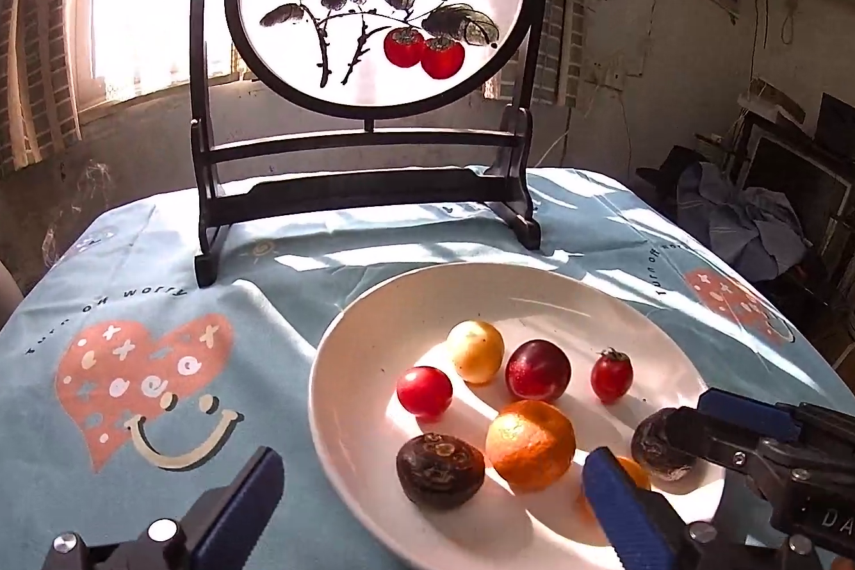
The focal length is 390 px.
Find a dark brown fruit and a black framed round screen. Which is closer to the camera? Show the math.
Dark brown fruit: at (440, 470), depth ≈ 17.1 cm
Black framed round screen: at (378, 17), depth ≈ 27.6 cm
Compare the depths: 17.1 < 27.6
Closer to the camera: dark brown fruit
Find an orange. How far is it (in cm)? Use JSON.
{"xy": [530, 444], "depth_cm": 17.1}
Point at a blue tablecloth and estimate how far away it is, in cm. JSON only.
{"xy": [111, 291], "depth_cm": 28.6}
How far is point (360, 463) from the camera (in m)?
0.184
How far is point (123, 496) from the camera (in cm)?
15.6
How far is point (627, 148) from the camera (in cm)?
108.4
